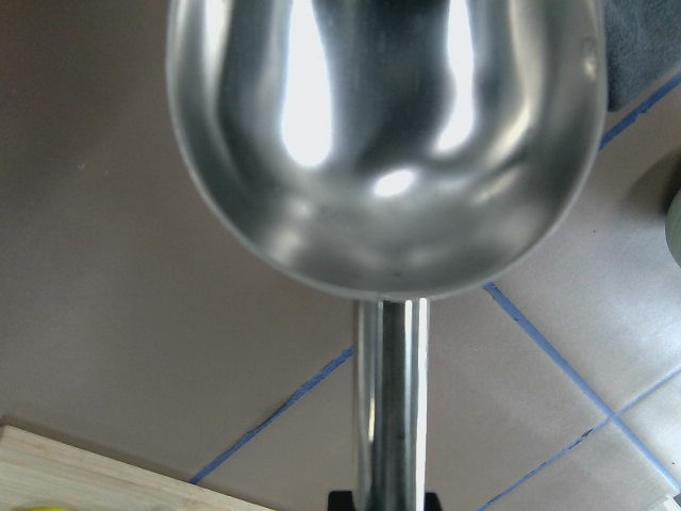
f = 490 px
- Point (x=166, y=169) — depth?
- It's about 11.9 inches away.
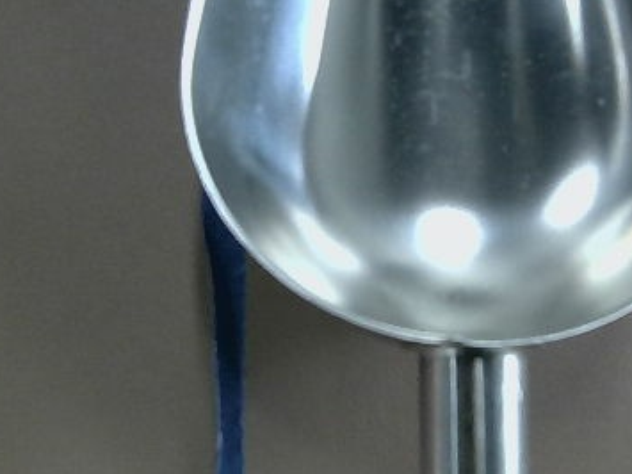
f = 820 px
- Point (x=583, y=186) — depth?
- It's about 5.8 inches away.
